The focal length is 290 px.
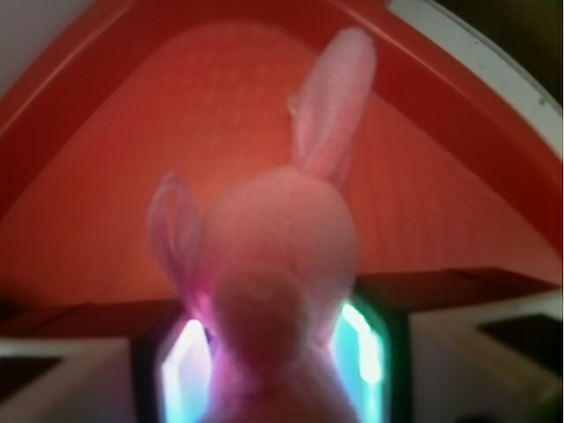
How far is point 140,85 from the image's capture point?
11.6 centimetres

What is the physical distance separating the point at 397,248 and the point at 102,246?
0.368ft

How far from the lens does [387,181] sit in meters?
0.115

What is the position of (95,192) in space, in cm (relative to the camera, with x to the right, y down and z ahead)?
(-6.6, -0.9, 11.0)

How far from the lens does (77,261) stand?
4.16 inches

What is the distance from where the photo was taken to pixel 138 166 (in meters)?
0.112

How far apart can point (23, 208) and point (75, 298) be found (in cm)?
4.1

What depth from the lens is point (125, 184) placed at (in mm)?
111

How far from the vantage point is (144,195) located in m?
0.110

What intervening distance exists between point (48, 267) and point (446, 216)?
15.6cm

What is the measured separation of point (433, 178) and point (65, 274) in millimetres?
148

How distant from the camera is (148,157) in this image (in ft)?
0.370

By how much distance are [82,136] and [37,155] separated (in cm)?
1.8

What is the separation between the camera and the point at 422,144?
0.386ft

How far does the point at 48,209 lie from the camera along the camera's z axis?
0.107 meters

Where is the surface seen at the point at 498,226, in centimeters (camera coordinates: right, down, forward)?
(9.5, 0.4, 11.3)

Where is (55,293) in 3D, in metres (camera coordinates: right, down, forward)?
(-0.079, 0.029, 0.103)

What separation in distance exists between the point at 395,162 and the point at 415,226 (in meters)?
0.027
